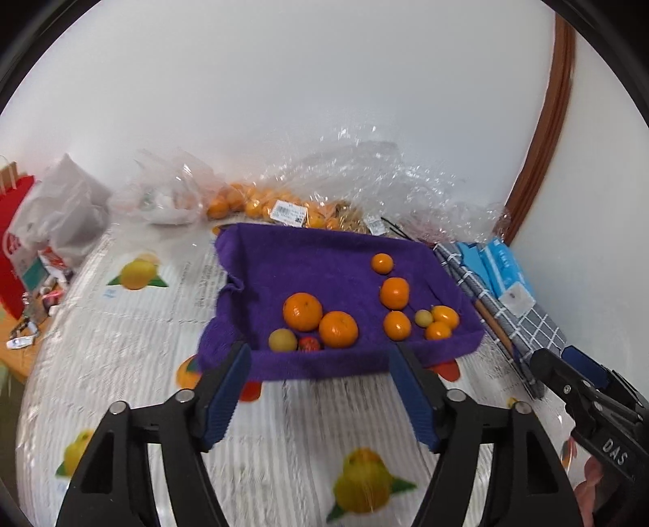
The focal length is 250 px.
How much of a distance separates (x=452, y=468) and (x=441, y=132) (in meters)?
0.60

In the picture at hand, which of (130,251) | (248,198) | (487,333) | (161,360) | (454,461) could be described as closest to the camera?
(454,461)

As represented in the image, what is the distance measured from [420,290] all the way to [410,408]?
1.022ft

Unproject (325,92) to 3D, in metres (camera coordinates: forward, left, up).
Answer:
(0.366, -0.009, 0.353)

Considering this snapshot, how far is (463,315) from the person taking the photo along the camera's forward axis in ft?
1.07

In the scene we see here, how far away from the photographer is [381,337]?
28.5 cm

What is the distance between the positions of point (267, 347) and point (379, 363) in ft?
0.37

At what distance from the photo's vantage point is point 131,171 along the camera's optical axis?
15.03 inches

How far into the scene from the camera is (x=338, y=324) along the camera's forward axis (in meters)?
0.25

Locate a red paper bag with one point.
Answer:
[8, 280]

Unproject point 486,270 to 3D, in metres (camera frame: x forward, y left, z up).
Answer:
(0.440, -0.348, 0.024)

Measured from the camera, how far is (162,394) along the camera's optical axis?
0.17m

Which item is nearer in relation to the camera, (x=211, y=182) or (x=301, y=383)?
(x=301, y=383)

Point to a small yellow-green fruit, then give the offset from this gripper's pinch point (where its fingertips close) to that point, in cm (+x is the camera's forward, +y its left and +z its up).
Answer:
(283,339), offset (9.6, 3.4, -2.0)

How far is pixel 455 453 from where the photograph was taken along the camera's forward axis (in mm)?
49

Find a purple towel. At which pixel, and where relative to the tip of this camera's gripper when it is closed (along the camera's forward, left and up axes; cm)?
(325, 260), offset (24.1, -0.8, 6.7)

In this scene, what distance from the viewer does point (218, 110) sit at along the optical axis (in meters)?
0.35

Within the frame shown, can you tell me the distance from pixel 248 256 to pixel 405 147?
0.40 meters

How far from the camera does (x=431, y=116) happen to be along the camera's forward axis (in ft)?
1.36

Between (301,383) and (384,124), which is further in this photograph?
(384,124)

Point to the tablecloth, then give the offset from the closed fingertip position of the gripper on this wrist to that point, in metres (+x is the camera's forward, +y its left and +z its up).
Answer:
(122,324), offset (0.076, 0.216, -0.013)
